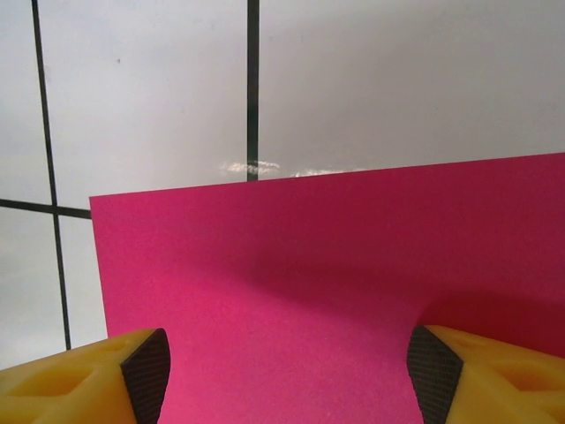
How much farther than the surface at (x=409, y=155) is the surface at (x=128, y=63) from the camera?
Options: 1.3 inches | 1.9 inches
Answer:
1.3 inches
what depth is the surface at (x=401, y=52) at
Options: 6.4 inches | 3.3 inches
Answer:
3.3 inches
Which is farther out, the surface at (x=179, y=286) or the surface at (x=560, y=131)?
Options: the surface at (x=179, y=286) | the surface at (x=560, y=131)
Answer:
the surface at (x=179, y=286)
